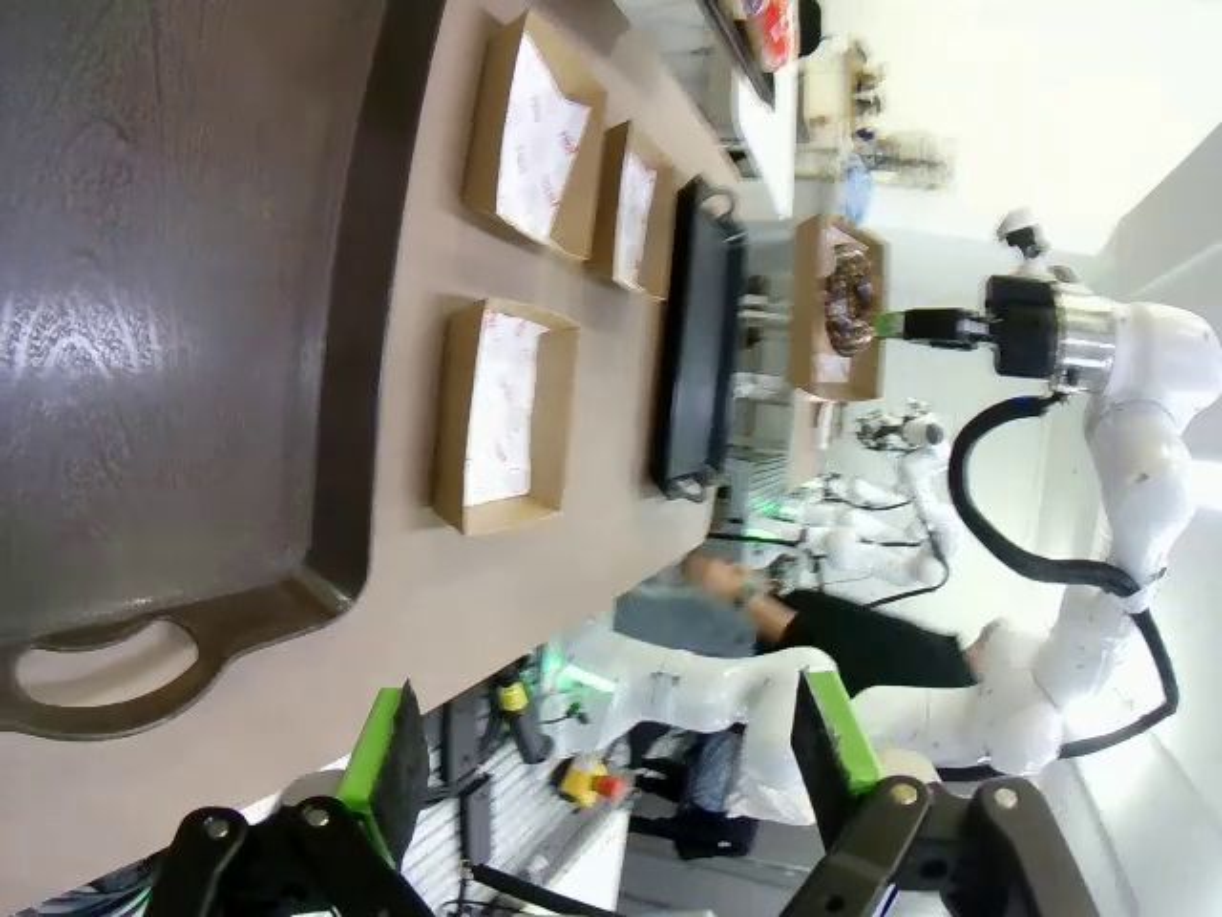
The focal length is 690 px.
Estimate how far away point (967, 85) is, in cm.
379.5
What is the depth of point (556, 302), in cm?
52.8
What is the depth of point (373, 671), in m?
0.381
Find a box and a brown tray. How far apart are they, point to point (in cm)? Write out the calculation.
Box: pixel (558, 342), depth ≈ 50.8 cm
Brown tray: pixel (205, 153), depth ≈ 22.3 cm
Difference across the image ≈ 12.7 cm
Depth difference = 50.8 - 22.3 = 28.5 cm
Total distance = √(difference across the image² + depth difference²) = √(12.7² + 28.5²) = 31.2 cm
